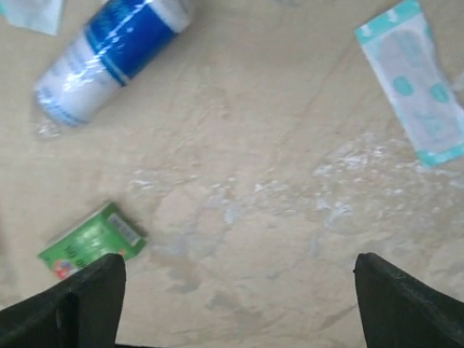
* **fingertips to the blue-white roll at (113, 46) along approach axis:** 4 inches
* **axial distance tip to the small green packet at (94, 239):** 3 inches
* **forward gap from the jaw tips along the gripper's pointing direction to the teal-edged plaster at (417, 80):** 5 inches
